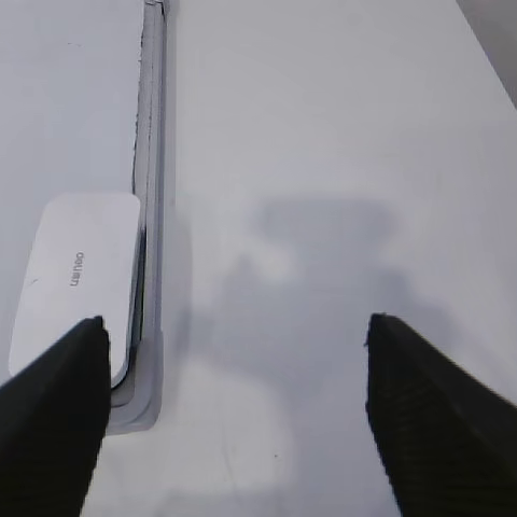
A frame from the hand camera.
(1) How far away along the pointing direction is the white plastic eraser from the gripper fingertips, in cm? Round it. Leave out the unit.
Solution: 17
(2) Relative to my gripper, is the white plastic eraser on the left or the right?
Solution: left
